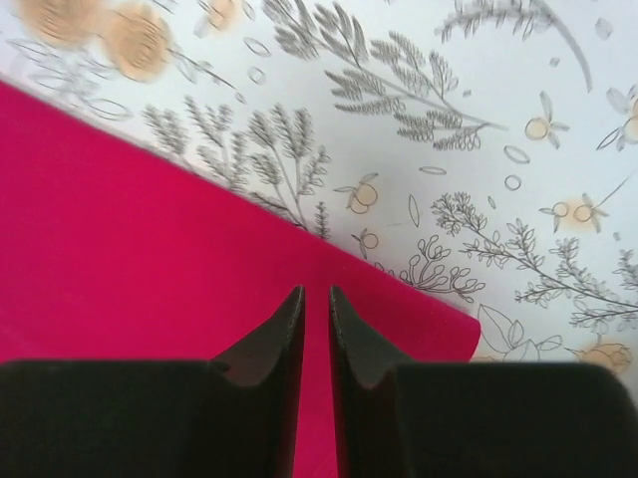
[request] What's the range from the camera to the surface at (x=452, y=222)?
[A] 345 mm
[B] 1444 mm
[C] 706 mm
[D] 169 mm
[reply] [D] 169 mm
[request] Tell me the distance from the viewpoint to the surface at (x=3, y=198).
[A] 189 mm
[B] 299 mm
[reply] [A] 189 mm
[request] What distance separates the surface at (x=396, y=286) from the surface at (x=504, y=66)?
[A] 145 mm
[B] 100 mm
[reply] [B] 100 mm
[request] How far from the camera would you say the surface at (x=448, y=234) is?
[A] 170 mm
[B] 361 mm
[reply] [A] 170 mm
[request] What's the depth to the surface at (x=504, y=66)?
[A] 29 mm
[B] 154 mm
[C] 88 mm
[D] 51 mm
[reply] [B] 154 mm
